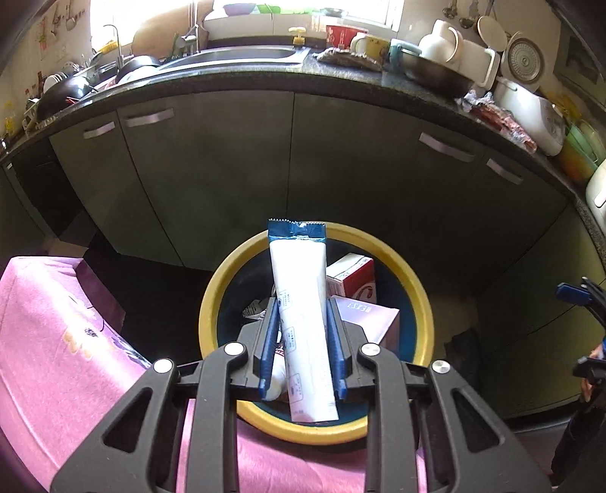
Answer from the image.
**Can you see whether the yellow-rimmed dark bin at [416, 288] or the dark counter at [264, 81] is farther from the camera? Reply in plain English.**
The dark counter is further.

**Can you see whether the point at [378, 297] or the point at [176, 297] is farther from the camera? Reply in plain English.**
The point at [176, 297] is further.

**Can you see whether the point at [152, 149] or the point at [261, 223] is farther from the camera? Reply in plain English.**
The point at [261, 223] is further.

